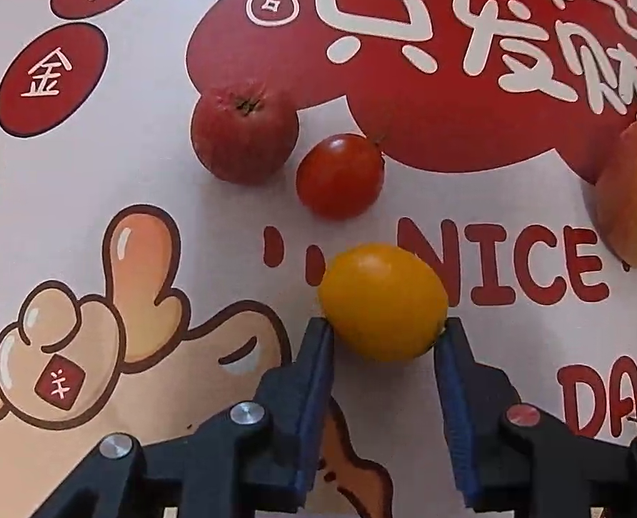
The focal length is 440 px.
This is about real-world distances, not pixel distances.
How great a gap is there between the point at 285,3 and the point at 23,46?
0.131 metres

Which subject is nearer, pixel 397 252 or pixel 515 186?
pixel 397 252

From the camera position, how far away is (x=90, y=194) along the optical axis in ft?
0.458

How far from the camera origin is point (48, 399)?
0.383 feet

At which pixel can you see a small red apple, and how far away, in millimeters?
(242, 132), 125 millimeters

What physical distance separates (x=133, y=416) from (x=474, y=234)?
0.430 feet

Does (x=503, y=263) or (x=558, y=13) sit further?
(x=558, y=13)

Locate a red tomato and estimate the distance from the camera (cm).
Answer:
[339,175], 12.9 cm

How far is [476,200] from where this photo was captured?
0.515 ft

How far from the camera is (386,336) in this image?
11.0cm

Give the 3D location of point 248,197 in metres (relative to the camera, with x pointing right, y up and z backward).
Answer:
(-0.024, 0.020, -0.147)

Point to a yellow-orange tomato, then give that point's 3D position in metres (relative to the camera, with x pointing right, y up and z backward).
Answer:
[383,301], at (0.016, -0.011, -0.108)

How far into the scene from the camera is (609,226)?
147 millimetres

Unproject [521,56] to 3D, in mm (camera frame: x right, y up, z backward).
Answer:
(102, 103, -189)

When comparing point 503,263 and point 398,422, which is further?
point 503,263

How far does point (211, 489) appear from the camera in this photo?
63 mm

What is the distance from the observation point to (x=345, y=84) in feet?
0.548

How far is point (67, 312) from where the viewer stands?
0.126m

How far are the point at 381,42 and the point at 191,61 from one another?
8.4cm

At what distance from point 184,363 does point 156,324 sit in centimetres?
1.5
